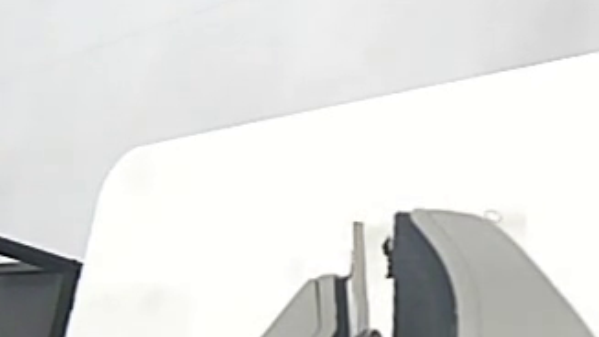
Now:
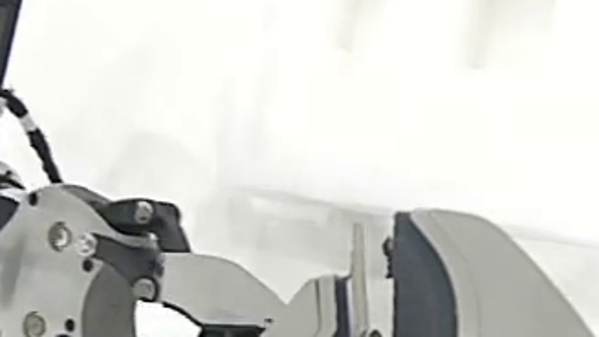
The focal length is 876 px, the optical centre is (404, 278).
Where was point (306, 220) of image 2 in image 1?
out of view
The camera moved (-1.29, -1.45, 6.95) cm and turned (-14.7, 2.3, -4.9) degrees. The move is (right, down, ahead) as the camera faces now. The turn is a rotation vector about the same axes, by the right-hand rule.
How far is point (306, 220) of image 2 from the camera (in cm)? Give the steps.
In image 1: out of view, so can't triangulate
Estimated depth ≈ 50.5 cm
